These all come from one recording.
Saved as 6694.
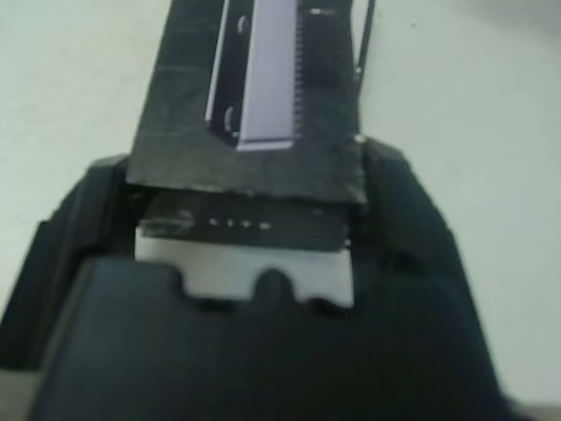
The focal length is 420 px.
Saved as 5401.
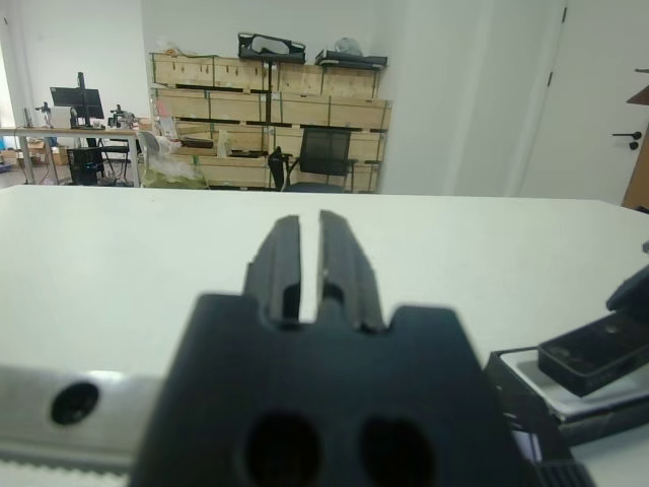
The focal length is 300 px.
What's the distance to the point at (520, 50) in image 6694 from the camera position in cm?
26.3 cm

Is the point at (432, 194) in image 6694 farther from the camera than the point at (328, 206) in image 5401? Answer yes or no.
No

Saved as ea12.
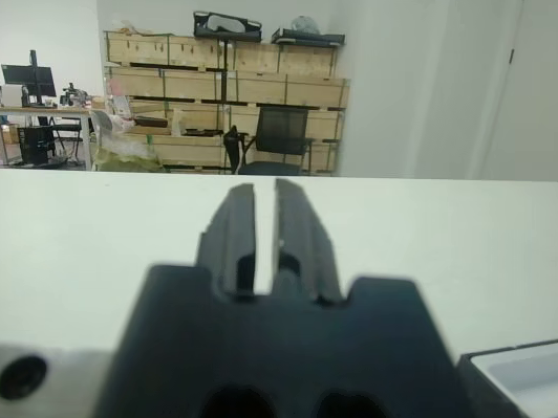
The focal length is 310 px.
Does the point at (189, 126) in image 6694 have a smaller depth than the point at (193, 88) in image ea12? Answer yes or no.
Yes

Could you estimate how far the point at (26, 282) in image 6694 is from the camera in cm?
6.7 cm

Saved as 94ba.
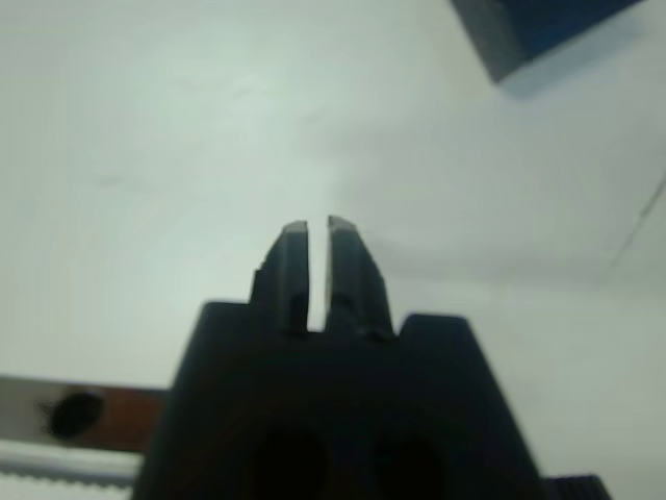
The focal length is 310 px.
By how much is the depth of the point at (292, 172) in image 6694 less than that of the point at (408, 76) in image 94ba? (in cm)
2.8 cm

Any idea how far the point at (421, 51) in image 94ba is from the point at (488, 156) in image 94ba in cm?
4.9 cm

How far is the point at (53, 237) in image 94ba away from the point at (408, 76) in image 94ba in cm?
19.4 cm

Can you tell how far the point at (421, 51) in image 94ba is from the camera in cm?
11.9 cm

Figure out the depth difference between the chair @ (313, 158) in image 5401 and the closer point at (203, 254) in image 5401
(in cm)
207.7 cm

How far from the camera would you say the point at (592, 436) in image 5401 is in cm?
13.9 cm

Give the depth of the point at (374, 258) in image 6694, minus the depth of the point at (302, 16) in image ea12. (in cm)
-250.5 cm

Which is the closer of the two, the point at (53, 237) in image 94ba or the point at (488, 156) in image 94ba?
The point at (488, 156) in image 94ba

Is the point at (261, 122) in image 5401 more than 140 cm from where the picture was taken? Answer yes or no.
Yes

